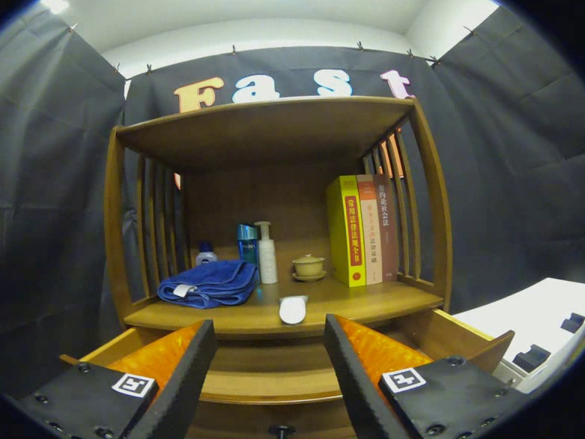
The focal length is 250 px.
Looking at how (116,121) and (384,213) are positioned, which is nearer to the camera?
(384,213)

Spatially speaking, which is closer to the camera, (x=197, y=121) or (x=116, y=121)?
(x=197, y=121)

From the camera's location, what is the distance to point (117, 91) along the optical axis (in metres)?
0.995

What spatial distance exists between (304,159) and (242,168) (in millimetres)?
173

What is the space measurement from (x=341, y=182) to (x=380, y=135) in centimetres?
14.8

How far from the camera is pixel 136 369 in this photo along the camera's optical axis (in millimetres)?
72

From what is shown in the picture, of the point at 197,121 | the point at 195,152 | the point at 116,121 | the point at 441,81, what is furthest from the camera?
the point at 441,81

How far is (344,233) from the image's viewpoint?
1.807 ft

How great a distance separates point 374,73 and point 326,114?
4.264 ft

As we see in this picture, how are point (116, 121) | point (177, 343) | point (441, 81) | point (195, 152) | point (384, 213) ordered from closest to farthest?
point (177, 343) → point (195, 152) → point (384, 213) → point (116, 121) → point (441, 81)

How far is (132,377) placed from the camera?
0.194 feet

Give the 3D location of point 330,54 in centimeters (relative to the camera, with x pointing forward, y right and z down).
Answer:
(122.3, 28.0, -121.9)

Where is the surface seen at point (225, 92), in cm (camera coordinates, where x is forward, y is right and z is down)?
(114.7, -34.8, -80.7)

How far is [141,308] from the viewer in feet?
1.294

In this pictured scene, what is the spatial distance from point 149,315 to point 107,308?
663 millimetres

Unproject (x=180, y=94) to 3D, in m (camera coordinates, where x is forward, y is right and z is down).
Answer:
(1.139, -0.623, -0.838)

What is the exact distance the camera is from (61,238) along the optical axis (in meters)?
0.591

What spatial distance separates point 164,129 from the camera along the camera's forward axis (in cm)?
32.6

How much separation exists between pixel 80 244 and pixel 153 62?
1533mm

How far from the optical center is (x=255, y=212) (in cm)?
67.5

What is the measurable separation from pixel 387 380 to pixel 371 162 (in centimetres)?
65.0

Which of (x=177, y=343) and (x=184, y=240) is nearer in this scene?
(x=177, y=343)

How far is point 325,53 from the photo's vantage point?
4.009 feet
